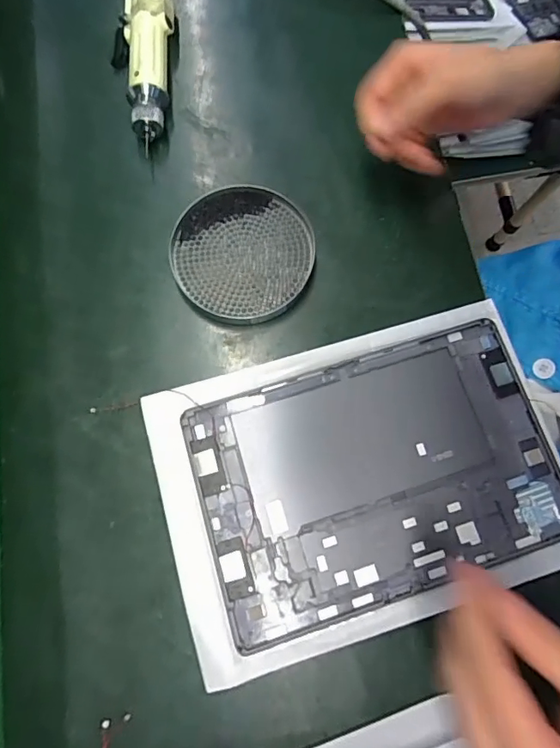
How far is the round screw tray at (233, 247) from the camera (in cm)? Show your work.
Edge pixels: (169, 255), (315, 255)
True size ~ 11.9 cm
Size in the image = 315 - 169 = 146 px
Focal length ~ 500 px
Distance = focal length * true size / size in the image = 500 * 11.9 / 146 = 40.8 cm
